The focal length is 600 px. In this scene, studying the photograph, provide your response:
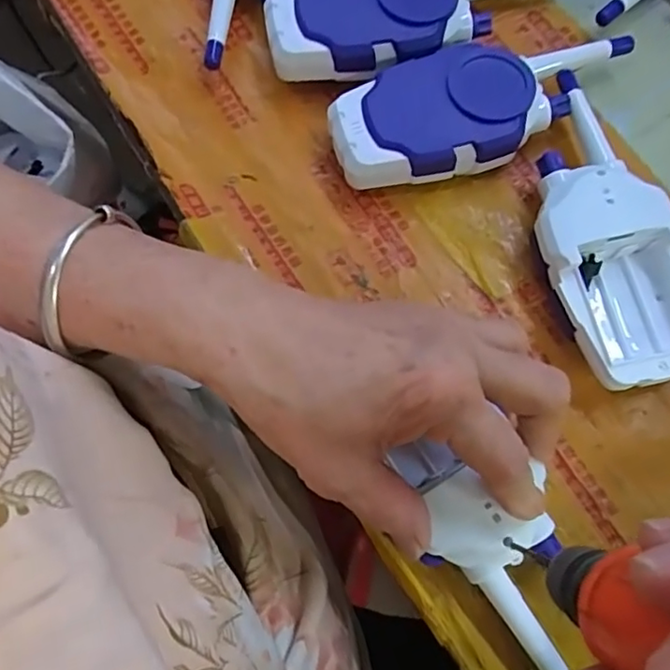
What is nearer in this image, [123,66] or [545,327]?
[545,327]

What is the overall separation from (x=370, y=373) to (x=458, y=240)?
144mm

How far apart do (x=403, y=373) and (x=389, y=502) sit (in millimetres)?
60

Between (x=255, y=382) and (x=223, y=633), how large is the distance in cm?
9.6

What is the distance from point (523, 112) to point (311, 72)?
116 mm

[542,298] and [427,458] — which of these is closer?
[427,458]

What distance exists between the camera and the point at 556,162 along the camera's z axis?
0.303m

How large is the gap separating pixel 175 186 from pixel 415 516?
211 mm

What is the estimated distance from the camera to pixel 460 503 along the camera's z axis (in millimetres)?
247

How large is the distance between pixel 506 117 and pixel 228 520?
0.238m

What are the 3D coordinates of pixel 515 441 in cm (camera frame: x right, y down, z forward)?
(6.5, 3.8, 21.4)

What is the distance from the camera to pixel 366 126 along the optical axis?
0.305 meters

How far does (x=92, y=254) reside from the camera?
0.227 m

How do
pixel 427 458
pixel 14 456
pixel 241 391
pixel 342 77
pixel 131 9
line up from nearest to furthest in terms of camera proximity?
pixel 14 456, pixel 241 391, pixel 427 458, pixel 342 77, pixel 131 9

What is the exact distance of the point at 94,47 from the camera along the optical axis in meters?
0.355

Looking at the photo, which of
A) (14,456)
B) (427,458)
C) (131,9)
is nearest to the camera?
(14,456)

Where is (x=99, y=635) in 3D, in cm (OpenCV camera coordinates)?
(-6.4, 8.1, 16.2)

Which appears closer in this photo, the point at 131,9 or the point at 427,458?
the point at 427,458

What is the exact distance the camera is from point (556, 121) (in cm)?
31.9

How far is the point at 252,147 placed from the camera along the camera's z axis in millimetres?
338

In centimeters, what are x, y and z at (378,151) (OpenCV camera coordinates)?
(2.2, -9.3, 30.1)

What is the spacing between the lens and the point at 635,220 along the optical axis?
28.0cm

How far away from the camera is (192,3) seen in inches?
14.48
